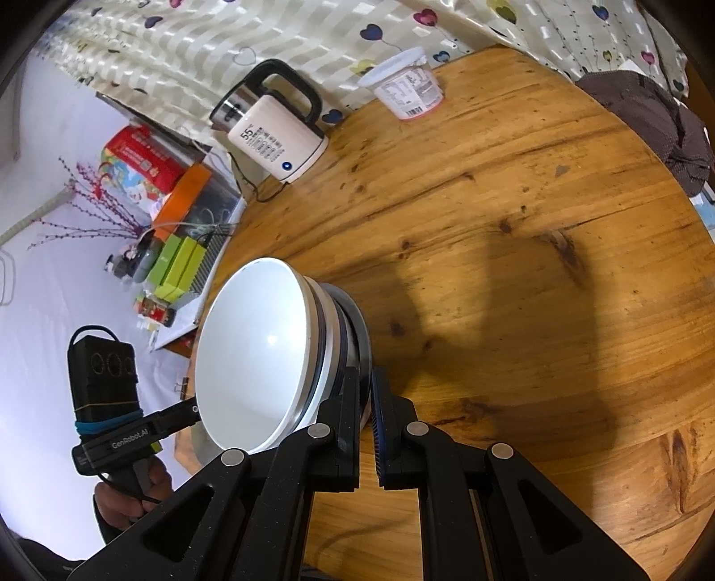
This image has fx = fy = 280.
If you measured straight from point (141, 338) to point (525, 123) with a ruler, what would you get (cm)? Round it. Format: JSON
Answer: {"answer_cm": 146}
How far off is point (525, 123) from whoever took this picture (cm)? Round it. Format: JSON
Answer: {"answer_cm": 20}
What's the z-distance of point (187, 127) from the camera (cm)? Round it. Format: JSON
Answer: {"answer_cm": 50}
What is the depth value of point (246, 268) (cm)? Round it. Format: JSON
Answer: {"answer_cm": 16}
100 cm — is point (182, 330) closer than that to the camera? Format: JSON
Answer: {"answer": true}
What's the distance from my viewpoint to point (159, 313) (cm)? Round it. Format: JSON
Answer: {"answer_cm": 76}
